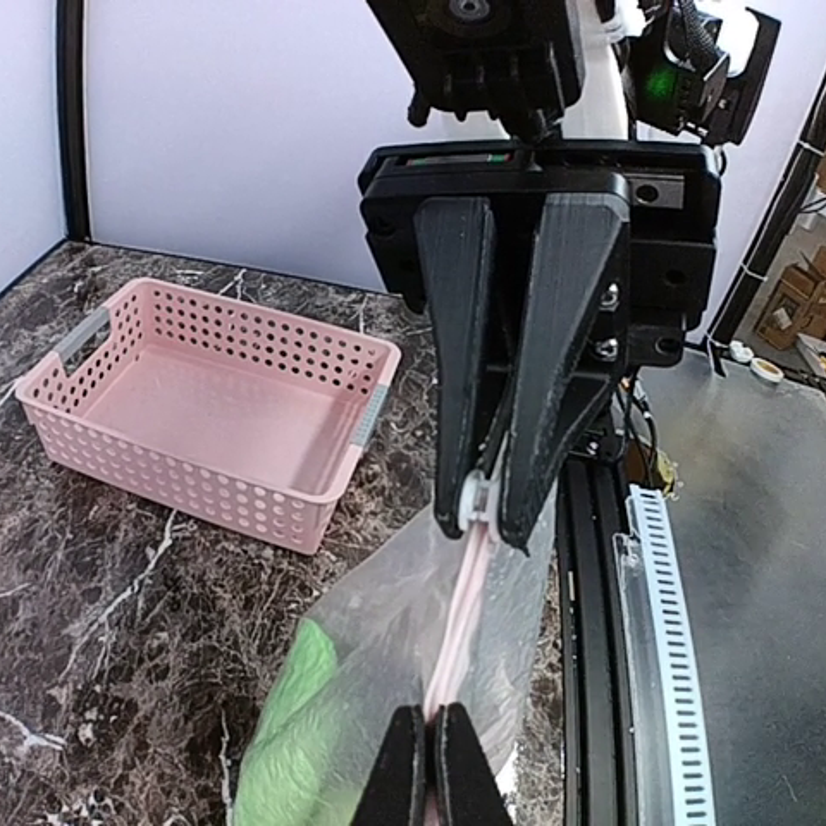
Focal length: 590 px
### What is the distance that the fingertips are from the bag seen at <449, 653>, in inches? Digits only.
0.6

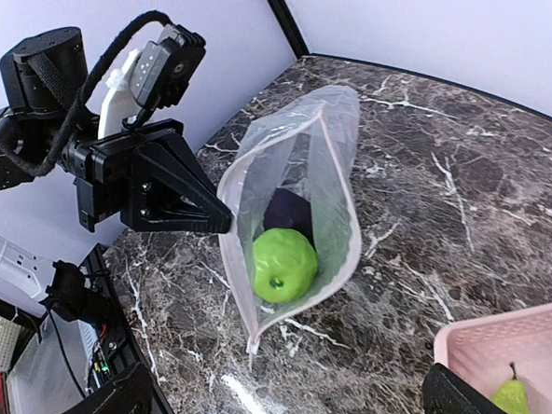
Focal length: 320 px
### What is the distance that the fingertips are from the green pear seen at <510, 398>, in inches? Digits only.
10.4

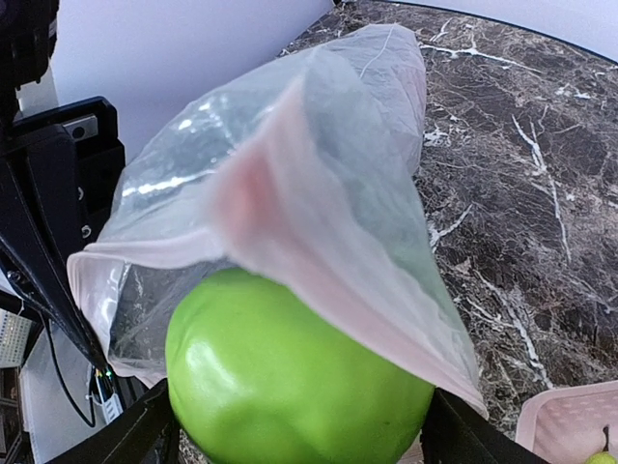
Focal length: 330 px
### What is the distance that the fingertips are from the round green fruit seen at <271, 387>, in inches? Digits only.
1.4

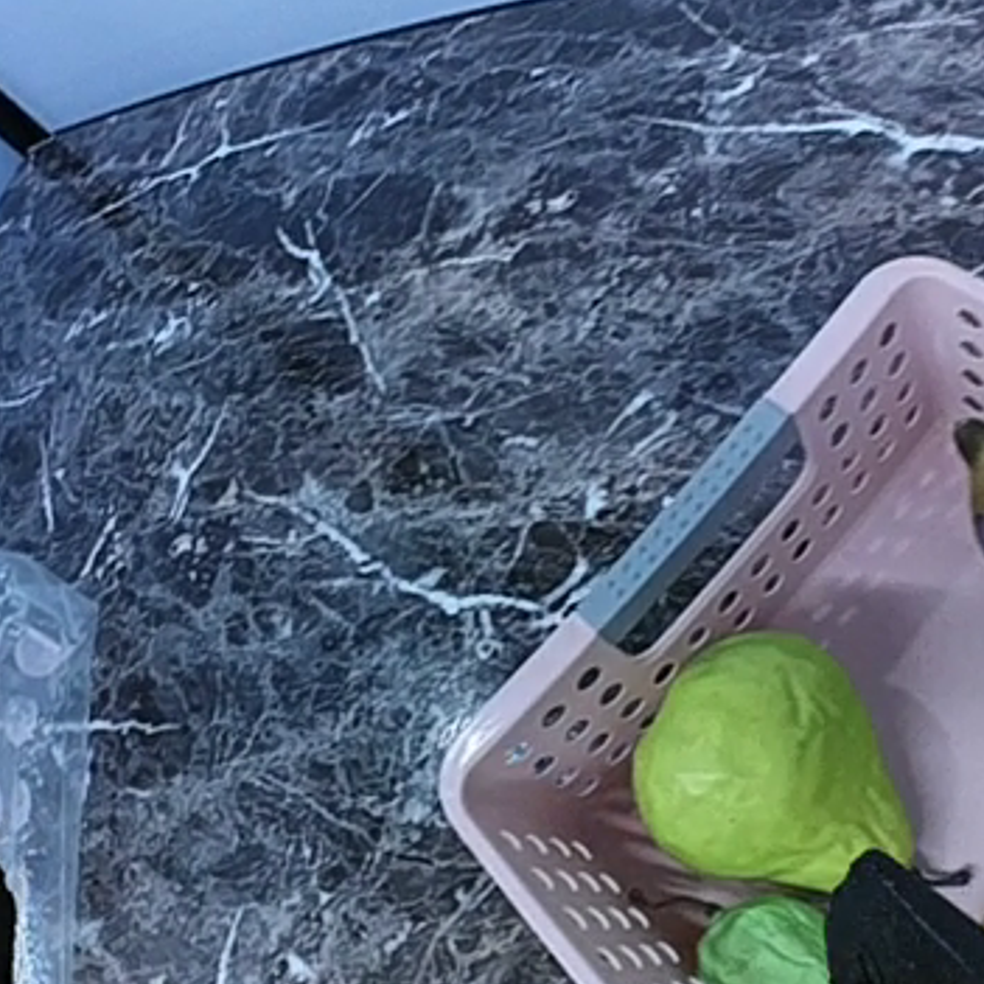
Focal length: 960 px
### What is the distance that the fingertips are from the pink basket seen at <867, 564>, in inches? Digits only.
9.9

